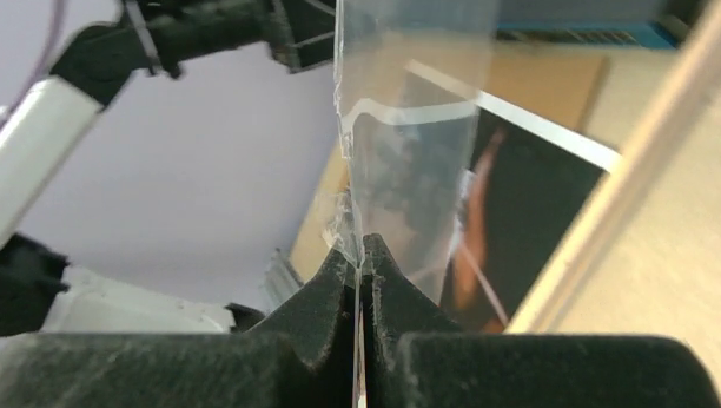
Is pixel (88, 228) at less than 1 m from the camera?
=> Yep
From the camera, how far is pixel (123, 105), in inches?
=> About 30.7 in from the camera.
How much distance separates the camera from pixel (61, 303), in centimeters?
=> Roughly 50.0 cm from the viewpoint.
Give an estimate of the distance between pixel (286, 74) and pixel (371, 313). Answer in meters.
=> Approximately 0.817 m.
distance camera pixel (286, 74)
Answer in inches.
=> Approximately 33.9 in.
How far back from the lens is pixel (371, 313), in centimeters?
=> Roughly 8.9 cm from the viewpoint.
